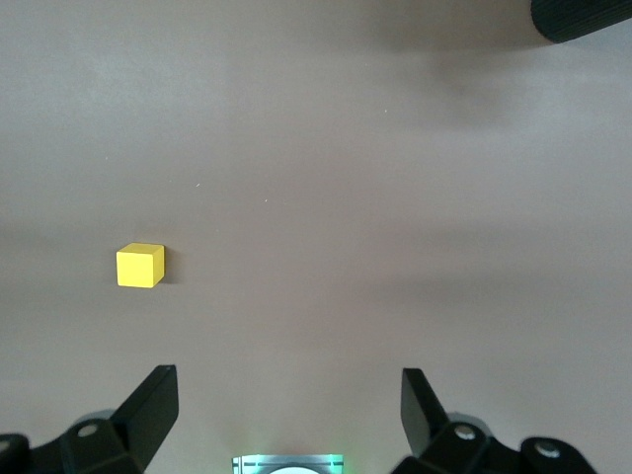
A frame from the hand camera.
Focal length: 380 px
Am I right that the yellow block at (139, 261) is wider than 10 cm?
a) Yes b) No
b)

